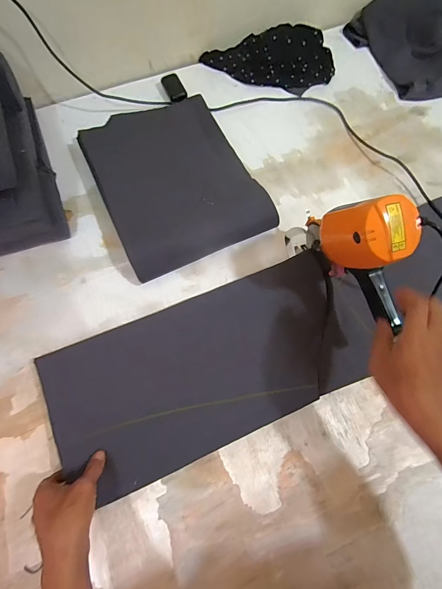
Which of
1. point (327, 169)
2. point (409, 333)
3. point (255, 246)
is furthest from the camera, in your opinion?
point (327, 169)

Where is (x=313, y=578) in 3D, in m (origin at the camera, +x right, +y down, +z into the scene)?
(0.135, 0.417, 0.472)

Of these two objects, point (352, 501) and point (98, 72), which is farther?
point (98, 72)

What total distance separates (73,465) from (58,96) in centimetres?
80.1

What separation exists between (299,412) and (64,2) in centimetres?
90.7

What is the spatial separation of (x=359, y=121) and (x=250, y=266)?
0.49 metres

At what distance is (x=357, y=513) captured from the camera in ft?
1.64

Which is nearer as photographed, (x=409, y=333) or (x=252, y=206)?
(x=409, y=333)

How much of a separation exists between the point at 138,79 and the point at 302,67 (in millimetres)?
417

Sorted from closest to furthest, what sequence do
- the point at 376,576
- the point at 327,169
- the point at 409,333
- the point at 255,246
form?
1. the point at 409,333
2. the point at 376,576
3. the point at 255,246
4. the point at 327,169

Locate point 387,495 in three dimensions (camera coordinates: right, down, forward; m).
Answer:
(0.264, 0.319, 0.511)

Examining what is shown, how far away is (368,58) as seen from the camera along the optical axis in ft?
2.86

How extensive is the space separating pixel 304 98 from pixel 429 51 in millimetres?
336

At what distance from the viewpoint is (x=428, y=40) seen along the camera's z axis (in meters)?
0.81

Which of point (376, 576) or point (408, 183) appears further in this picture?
point (408, 183)

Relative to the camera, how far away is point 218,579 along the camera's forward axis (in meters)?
0.47

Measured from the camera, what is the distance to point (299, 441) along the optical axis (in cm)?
53.9

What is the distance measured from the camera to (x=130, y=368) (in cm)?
55.7

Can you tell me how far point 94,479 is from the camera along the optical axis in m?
0.46

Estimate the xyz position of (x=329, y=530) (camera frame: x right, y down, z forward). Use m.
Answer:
(0.167, 0.363, 0.493)

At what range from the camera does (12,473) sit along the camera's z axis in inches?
20.04

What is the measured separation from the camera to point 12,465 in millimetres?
513

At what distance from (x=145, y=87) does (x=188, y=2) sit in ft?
0.67
